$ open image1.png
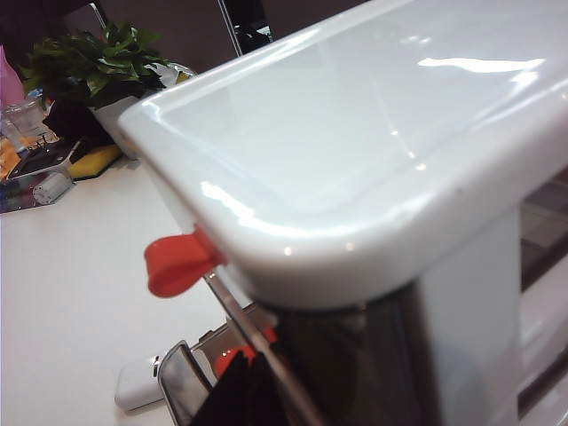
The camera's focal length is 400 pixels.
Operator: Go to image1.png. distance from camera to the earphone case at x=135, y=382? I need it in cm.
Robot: About 34.3 centimetres.
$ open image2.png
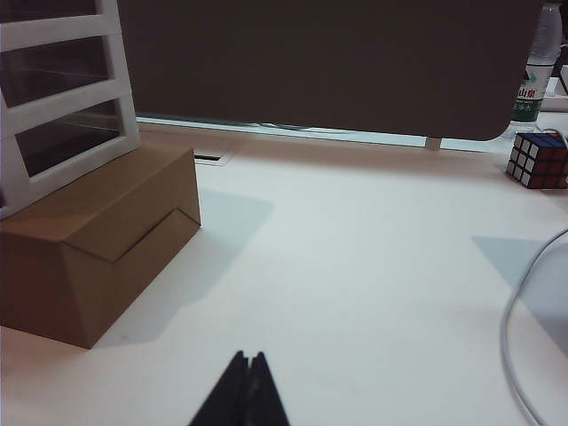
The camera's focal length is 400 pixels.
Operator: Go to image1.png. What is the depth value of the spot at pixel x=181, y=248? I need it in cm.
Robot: It's roughly 10.0 centimetres from the lens.
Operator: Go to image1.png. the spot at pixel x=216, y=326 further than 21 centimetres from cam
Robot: yes
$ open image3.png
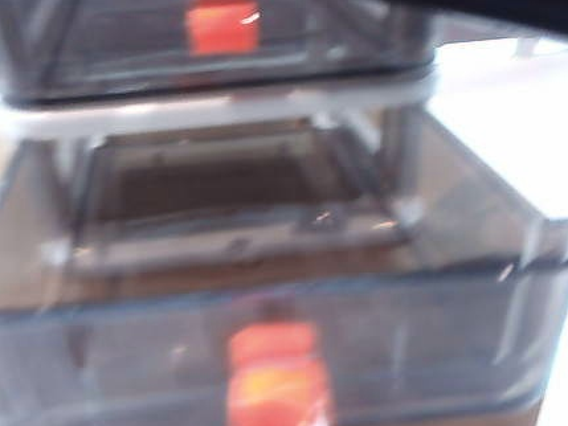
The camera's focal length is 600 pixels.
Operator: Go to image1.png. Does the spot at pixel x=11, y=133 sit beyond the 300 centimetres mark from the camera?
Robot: no
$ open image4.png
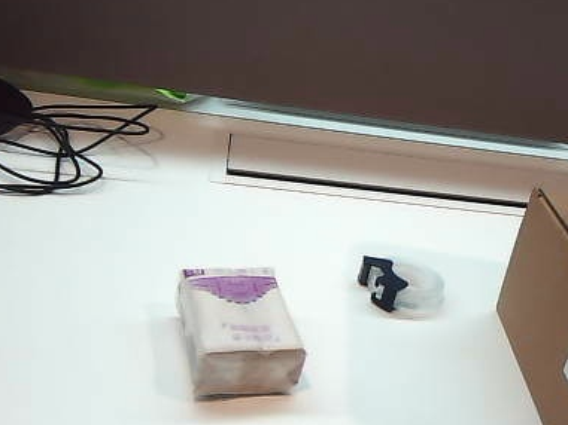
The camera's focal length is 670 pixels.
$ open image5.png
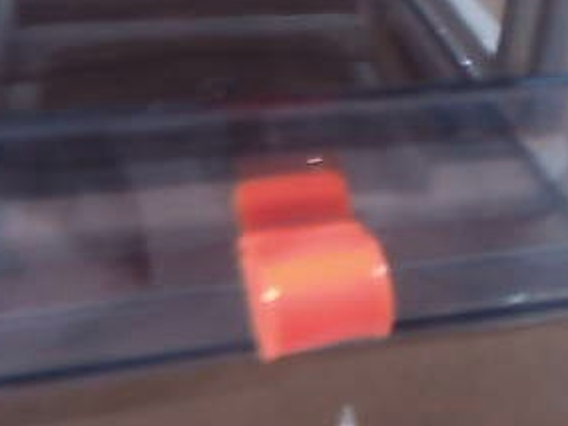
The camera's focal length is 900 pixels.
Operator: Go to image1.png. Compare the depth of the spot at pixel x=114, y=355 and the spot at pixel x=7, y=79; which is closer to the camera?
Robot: Looks like the spot at pixel x=114, y=355.
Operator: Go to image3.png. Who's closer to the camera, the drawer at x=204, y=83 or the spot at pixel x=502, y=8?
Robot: The spot at pixel x=502, y=8, it seems.
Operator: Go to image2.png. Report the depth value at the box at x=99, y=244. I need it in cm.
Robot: 27.4 centimetres.
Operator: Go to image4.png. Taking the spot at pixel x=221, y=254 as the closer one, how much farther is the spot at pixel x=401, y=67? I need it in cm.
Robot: Close to 20.8 centimetres.
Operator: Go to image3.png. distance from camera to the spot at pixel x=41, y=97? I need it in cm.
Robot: Looks like 16.7 centimetres.
